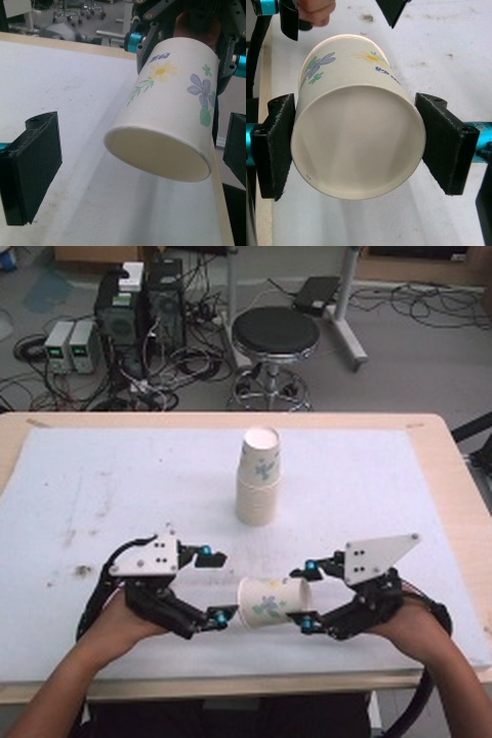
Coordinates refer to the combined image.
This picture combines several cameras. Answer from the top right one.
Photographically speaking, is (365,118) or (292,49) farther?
(292,49)

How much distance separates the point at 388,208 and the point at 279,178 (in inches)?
5.25

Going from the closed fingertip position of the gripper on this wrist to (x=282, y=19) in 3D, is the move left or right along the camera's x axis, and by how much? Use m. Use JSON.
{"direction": "left", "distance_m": 0.046}

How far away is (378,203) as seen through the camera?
19.1cm

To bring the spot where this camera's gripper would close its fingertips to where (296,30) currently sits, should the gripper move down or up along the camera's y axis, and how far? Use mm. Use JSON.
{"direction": "up", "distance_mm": 65}

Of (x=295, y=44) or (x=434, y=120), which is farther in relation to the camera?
(x=295, y=44)

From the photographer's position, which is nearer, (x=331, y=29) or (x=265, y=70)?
(x=265, y=70)

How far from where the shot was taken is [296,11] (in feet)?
0.414

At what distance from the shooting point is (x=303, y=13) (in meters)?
0.242

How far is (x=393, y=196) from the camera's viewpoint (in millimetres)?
197

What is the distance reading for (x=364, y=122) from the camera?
78 mm

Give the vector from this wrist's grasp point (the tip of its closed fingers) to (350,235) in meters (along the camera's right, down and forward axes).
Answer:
(-0.007, 0.081, 0.060)

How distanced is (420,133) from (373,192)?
31mm

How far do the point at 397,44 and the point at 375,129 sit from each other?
0.301 metres

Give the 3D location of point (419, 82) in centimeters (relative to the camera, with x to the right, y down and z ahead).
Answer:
(6.4, -5.2, 29.9)

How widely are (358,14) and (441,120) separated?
14.78 inches

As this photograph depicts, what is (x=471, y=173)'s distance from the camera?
0.222 metres

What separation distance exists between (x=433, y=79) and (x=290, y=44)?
8.33 inches

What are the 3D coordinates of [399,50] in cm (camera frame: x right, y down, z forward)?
(4.4, -10.8, 34.1)

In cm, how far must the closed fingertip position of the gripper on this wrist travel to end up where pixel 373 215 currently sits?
10.0

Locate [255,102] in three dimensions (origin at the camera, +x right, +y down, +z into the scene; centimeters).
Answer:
(-21.1, -3.9, 39.0)

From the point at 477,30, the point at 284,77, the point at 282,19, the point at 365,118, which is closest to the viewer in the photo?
the point at 365,118

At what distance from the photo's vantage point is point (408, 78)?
11.85 inches

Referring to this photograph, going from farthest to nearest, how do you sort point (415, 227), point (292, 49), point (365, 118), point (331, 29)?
point (331, 29)
point (292, 49)
point (415, 227)
point (365, 118)

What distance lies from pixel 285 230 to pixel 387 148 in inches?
5.21

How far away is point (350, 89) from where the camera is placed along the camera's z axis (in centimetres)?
7.1

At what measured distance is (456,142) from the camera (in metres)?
0.077
